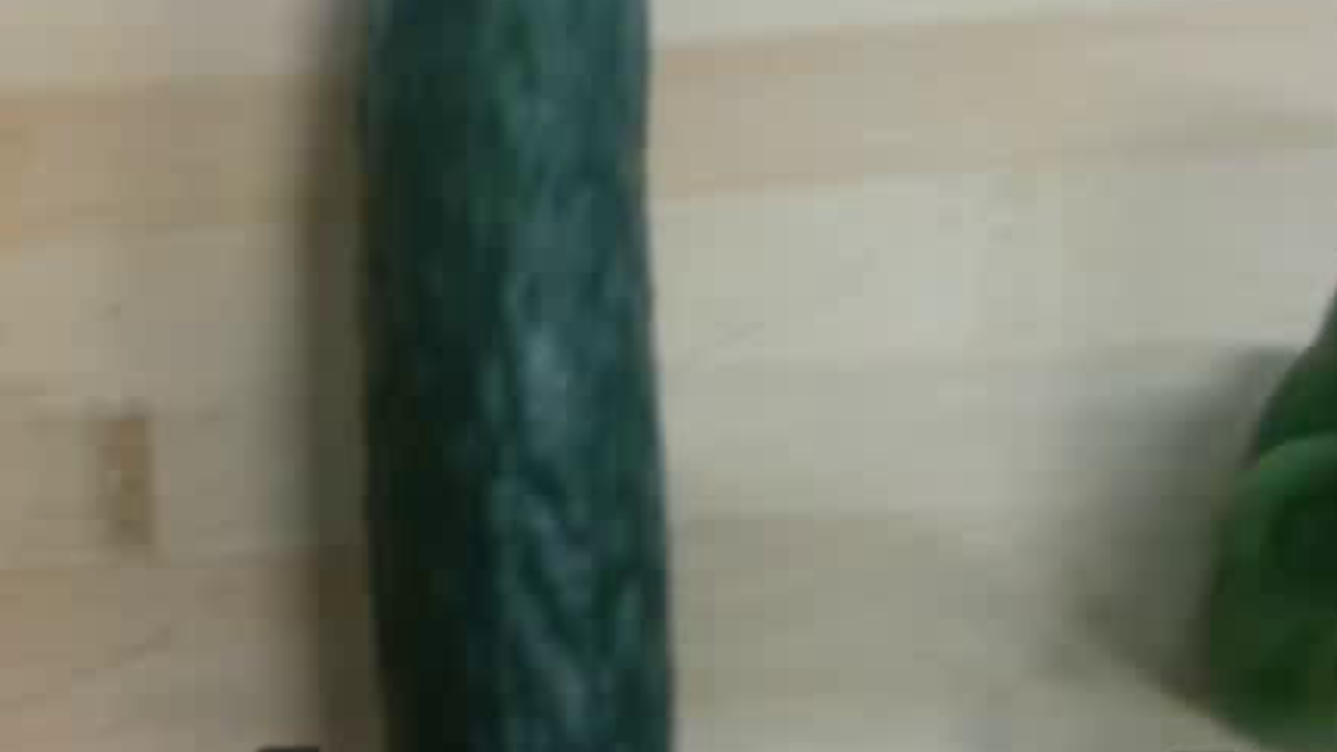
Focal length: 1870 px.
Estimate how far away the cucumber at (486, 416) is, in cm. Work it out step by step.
Real span: about 3.6 cm
Endpoints: (366, 420), (657, 411)
Apparent span = sqrt((657 - 366)^2 + (420 - 411)^2) = 291 px
Depth = focal length * real span / apparent span = 1870 * 3.6 / 291 = 23.1 cm
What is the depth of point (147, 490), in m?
0.260
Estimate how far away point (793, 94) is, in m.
0.270
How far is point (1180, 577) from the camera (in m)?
0.248
